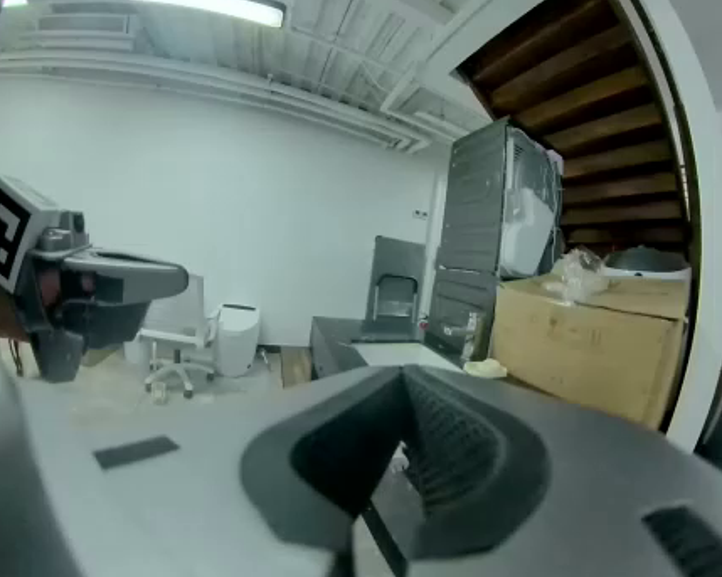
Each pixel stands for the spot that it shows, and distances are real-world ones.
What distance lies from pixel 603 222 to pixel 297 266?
3101 mm

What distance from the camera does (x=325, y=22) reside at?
1.36 metres

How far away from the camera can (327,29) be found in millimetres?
1426

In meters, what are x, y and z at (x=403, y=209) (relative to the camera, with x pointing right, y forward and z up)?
(0.519, 3.029, 0.986)

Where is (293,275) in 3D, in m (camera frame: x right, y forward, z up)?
(-0.708, 2.674, 0.130)

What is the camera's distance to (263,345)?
267.8 centimetres

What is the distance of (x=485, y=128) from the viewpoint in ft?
3.76

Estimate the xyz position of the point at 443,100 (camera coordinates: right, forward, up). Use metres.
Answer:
(0.788, 1.994, 1.870)

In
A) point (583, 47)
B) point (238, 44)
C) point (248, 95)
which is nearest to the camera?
point (583, 47)

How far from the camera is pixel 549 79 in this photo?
3.496ft

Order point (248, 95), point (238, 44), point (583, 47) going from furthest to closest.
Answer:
point (248, 95) → point (238, 44) → point (583, 47)

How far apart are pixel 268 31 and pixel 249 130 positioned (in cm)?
102.9

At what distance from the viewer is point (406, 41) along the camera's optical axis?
56.39 inches

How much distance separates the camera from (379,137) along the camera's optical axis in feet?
8.84

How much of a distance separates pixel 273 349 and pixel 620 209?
3660 millimetres

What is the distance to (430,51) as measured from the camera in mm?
1274

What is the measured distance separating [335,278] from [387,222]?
0.92 meters

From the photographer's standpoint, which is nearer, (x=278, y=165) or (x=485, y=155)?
(x=485, y=155)

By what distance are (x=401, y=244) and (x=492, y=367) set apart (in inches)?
92.60

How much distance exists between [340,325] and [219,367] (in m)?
1.54

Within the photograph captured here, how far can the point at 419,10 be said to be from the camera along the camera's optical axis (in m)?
1.00

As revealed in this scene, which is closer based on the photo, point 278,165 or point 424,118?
point 424,118

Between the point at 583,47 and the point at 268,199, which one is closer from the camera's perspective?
the point at 583,47
